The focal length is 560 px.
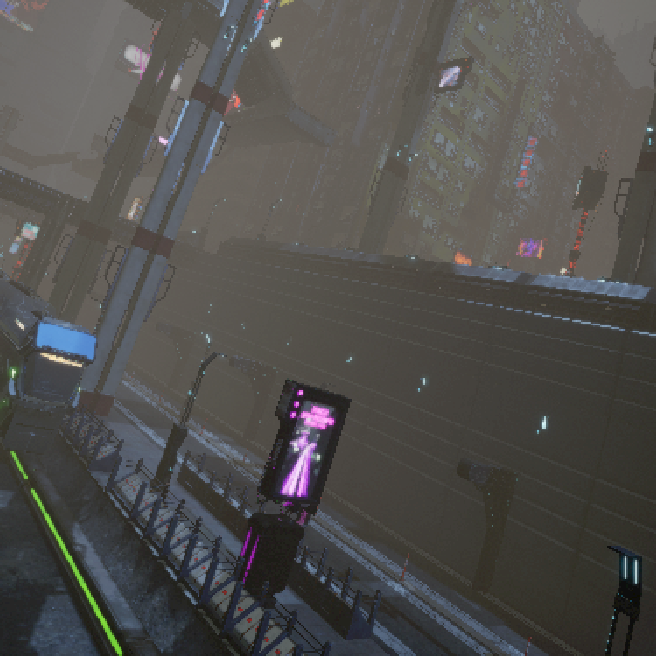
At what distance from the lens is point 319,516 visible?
89.4ft

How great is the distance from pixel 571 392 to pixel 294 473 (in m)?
13.8

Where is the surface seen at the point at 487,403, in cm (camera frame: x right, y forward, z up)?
(742, 2768, -326)

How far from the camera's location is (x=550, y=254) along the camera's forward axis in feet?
258

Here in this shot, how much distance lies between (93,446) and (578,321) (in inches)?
835

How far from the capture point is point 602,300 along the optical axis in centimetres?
2520

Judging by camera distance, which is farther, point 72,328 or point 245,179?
point 245,179

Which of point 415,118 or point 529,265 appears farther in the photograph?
point 529,265

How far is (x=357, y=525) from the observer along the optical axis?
1112 inches

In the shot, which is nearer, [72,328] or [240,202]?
[72,328]

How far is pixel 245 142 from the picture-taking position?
2387 inches

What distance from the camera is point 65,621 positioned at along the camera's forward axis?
14.9 metres

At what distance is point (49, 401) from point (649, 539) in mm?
22784

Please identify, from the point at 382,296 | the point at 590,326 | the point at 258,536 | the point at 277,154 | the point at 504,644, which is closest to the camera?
the point at 258,536

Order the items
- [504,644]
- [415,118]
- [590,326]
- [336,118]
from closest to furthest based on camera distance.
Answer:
1. [504,644]
2. [590,326]
3. [415,118]
4. [336,118]

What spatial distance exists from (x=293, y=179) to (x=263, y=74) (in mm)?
16767

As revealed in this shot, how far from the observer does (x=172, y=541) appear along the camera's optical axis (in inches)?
700

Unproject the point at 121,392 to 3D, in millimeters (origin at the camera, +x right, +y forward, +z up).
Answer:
(-14159, 38758, -4111)

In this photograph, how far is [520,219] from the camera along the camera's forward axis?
239 feet

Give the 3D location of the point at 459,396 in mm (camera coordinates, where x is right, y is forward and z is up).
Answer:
(6384, 28838, -3077)

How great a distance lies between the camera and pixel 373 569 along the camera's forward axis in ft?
76.2

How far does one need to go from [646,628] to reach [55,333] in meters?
24.2

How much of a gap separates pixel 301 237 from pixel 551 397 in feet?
121
